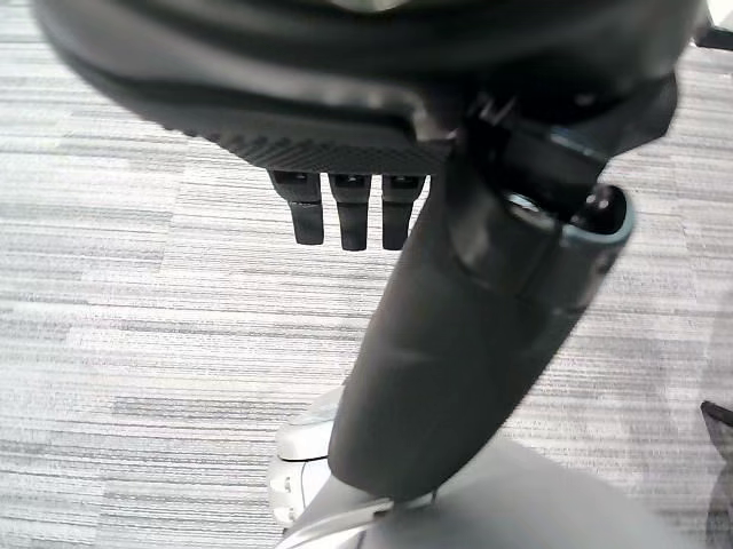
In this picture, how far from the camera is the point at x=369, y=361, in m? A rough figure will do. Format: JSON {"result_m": 0.09}
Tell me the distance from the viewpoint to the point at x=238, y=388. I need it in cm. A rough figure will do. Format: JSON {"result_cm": 54}
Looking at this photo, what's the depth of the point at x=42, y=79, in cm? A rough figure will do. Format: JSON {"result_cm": 68}
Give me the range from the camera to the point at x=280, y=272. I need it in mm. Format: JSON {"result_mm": 597}
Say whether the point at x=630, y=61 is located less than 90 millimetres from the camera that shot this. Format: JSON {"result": true}
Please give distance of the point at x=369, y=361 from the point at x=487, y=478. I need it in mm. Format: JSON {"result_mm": 81}
